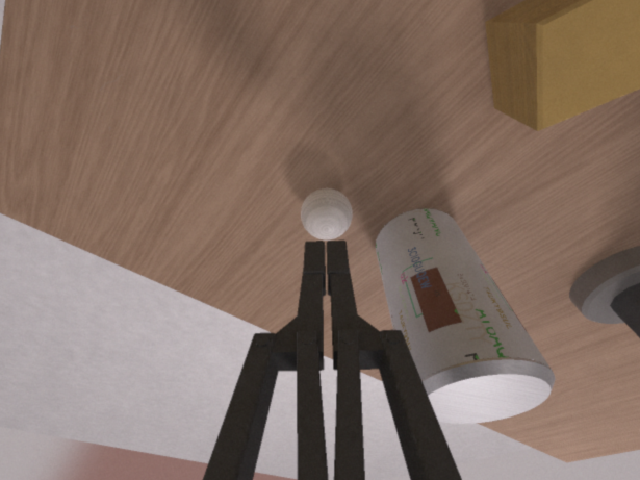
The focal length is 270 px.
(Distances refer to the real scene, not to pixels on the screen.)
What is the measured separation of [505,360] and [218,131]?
19.1 cm

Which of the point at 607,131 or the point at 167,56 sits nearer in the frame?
the point at 167,56

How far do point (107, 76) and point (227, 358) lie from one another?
206.2 cm

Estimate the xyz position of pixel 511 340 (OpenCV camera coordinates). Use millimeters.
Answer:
(84, 44, 117)

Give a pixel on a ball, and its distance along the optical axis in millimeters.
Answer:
[326, 213], 169 millimeters

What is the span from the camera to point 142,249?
23.2 centimetres

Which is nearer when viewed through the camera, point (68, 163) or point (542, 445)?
point (68, 163)

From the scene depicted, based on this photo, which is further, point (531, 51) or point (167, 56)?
point (167, 56)

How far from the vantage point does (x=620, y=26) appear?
99 millimetres

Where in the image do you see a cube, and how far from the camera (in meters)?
(571, 51), 0.104 meters

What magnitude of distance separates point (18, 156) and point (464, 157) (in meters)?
0.293

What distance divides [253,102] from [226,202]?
7.4cm

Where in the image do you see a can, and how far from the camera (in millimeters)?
[457, 322], 127 millimeters

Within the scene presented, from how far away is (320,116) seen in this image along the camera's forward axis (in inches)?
6.41

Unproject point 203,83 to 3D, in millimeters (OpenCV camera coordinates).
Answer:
(-65, -87, 153)

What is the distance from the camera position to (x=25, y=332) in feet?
5.662

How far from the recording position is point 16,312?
1.596 meters

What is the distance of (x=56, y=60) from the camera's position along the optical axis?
0.147 m

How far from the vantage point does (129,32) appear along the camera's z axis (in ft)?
0.456

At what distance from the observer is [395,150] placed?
175 millimetres
